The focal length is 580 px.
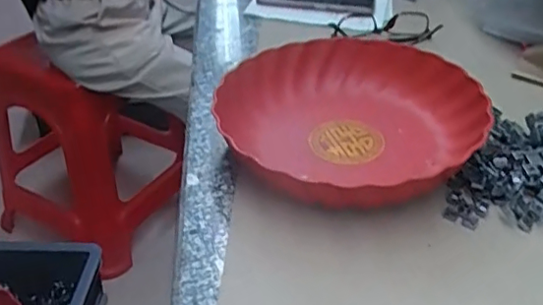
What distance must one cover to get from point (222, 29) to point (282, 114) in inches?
8.98

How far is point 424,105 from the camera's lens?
0.593 meters

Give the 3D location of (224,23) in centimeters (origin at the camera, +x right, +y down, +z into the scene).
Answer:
(-6.3, -17.5, 77.9)

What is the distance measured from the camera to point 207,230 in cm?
46.4

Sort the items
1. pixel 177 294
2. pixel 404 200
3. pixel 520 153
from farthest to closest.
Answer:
pixel 520 153
pixel 404 200
pixel 177 294

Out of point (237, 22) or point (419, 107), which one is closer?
point (419, 107)

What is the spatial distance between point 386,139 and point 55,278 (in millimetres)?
756

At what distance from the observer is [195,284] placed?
1.375 feet

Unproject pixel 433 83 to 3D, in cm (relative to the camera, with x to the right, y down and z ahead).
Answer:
(16.6, -7.1, 59.1)

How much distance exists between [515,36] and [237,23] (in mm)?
378

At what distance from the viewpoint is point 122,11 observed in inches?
50.54

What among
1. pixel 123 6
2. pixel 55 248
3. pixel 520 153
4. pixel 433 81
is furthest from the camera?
pixel 123 6

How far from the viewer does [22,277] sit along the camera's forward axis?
1.071 metres

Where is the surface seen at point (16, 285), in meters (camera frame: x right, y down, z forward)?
(-0.478, 0.250, 1.078)

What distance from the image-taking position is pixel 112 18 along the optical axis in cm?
128.4

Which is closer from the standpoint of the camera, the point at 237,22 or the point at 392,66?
the point at 392,66

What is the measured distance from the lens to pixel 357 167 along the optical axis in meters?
0.520

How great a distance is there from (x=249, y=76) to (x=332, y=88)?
0.101m

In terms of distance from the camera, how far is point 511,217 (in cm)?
47.8

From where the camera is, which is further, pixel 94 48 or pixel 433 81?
pixel 94 48

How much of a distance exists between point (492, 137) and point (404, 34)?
244 millimetres

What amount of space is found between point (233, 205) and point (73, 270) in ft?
2.179

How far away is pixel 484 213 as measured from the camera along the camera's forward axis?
1.588 feet
